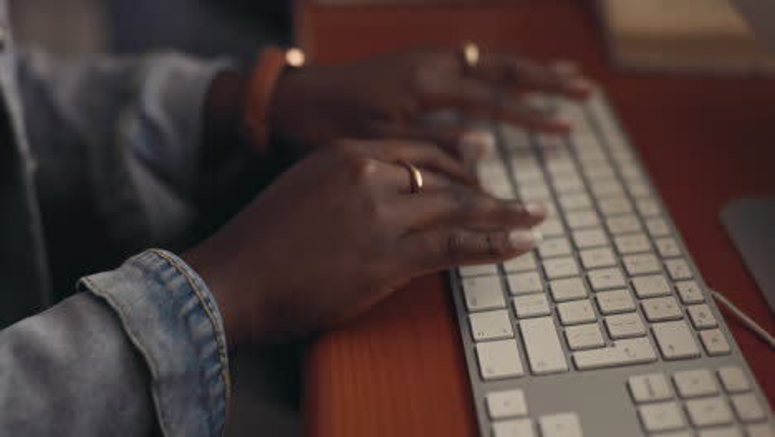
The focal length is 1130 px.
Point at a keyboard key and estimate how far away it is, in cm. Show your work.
Pixel: (616, 355)
Opposite edges: (573, 361), (653, 348)
Apparent size = √((653 − 573)² + (361 − 348)²) = 81 px
Physical size ≈ 3.4 cm
Depth = focal length × physical size ÷ apparent size = 1130 × 3.4 ÷ 81 = 47.4 cm
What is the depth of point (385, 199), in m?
0.53
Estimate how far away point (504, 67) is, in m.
0.67
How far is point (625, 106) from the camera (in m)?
0.67
